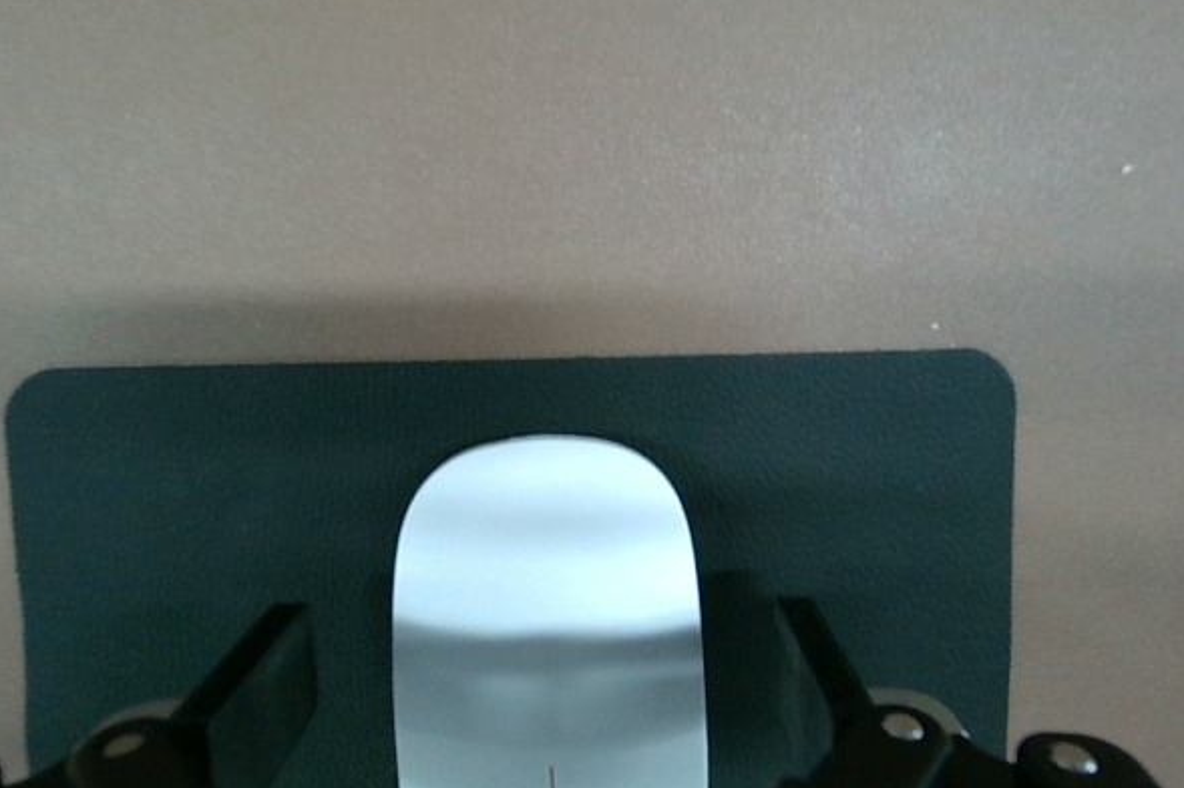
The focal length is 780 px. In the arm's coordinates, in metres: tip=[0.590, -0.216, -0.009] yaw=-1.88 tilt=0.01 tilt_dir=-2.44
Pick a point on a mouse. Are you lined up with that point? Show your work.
Mouse: pixel (551, 614)
Going straight down, the gripper lands at: (548, 614)
Offset right in the picture ≈ 0.002 m
Offset up in the picture ≈ 0.008 m
Picture right, in the arm's axes = (cos(yaw), sin(yaw)) = (cos(-1.88), sin(-1.88)) = (-0.304, -0.953)
Picture up, in the arm's axes = (-sin(yaw), cos(yaw)) = (0.953, -0.304)
Move = offset right × picture right + offset up × picture up = 0.002 × (-0.304, -0.953) + 0.008 × (0.953, -0.304) = (0.007, -0.004) m
New position = tip + move = (0.590, -0.216) + (0.007, -0.004) = (0.597, -0.220) m
Distance to move = √(0.007² + (-0.004)²) = 0.008 m
Lined up (within 0.02 m)? 0.008 < 0.02, so yes
